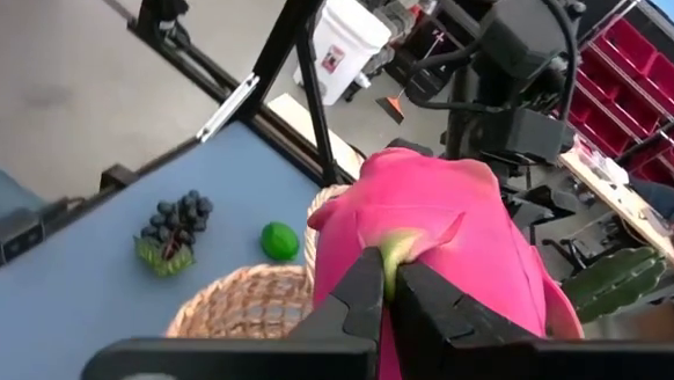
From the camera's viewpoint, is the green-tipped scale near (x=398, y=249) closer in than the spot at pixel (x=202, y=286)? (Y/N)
Y
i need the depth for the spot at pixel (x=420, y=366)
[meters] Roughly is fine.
0.07
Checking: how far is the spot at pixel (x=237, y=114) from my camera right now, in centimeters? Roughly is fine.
72
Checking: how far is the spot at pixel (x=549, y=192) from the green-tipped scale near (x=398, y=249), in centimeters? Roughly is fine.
28
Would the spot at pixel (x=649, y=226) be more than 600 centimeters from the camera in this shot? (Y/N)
N
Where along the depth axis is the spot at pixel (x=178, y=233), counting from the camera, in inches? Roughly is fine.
19
